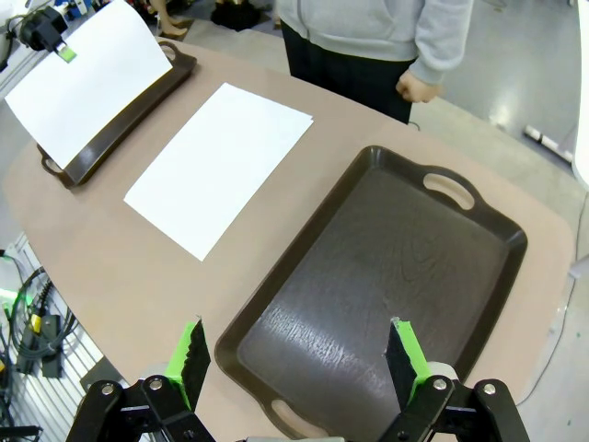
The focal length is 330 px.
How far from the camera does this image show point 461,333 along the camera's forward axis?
1.264 ft

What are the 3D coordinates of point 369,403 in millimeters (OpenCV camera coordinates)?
(89, 215, 368)

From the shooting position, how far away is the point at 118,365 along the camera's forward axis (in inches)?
16.81

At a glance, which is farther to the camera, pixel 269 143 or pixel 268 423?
pixel 269 143

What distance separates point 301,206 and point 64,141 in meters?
0.446

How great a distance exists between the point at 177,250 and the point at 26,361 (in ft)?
1.765

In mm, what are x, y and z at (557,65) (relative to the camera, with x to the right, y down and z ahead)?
(1951, -1238, 1708)

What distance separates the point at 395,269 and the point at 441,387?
1.175 feet

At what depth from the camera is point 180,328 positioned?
0.440 metres

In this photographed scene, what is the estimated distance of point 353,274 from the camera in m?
0.437

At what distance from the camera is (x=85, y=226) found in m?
0.533

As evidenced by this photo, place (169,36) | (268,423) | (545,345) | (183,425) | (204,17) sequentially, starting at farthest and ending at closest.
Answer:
(204,17)
(169,36)
(545,345)
(268,423)
(183,425)

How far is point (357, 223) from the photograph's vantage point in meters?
0.465

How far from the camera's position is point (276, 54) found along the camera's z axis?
6.375ft

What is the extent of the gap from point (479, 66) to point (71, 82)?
2191 mm

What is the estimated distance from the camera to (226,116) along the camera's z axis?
0.582 m

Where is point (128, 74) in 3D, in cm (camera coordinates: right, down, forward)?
(-32.1, -29.7, 52.5)

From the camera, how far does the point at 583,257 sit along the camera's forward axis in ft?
3.847

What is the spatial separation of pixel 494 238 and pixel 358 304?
22.7 cm

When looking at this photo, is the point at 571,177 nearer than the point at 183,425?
No

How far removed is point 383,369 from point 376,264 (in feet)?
0.458

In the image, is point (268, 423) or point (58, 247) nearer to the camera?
point (268, 423)

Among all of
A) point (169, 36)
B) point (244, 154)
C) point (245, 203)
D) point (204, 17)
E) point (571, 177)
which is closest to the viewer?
point (245, 203)
